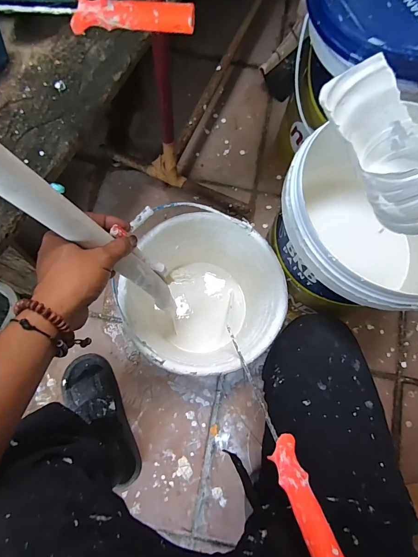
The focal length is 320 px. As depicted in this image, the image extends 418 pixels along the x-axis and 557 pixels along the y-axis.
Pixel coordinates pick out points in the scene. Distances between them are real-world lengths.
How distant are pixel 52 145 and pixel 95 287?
34.3 cm

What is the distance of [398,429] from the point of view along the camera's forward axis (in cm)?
72.3

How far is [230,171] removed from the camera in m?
0.876

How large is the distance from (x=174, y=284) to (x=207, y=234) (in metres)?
0.143

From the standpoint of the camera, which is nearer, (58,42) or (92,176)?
(58,42)

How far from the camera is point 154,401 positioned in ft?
2.320

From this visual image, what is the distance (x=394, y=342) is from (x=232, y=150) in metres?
0.629

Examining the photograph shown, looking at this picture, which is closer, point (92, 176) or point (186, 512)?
point (186, 512)

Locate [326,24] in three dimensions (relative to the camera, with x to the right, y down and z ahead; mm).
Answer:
(177, -386, 524)

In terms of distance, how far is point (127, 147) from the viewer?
2.771 feet

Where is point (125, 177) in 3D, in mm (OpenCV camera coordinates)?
(-220, -263, 852)

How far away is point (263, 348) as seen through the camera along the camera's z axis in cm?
55.2

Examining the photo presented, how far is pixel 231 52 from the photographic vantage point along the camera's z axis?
0.843 meters

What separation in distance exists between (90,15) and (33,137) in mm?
191

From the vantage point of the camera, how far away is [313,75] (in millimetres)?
657

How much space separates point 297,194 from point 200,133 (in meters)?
0.527

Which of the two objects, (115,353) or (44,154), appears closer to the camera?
(44,154)

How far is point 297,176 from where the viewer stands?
1.551ft

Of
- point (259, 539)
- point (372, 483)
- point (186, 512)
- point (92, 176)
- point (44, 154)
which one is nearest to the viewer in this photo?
point (259, 539)

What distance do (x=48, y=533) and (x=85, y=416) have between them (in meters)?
0.429

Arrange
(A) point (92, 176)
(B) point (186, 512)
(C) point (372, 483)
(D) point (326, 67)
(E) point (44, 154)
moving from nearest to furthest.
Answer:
(C) point (372, 483) → (E) point (44, 154) → (D) point (326, 67) → (B) point (186, 512) → (A) point (92, 176)

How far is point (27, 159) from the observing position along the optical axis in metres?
0.512

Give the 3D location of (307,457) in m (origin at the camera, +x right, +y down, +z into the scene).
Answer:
(0.136, 0.251, 0.447)
